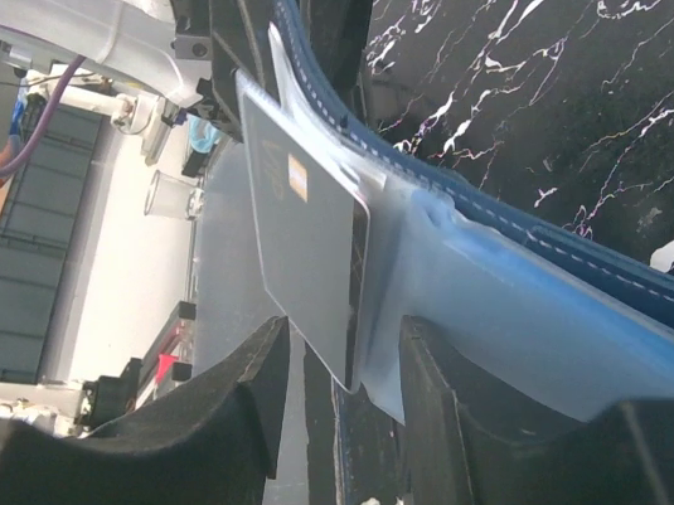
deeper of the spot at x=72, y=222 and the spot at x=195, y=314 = spot at x=72, y=222
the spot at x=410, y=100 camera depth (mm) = 449
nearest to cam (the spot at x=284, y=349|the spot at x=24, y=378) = spot at x=284, y=349
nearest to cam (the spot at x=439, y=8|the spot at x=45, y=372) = spot at x=439, y=8
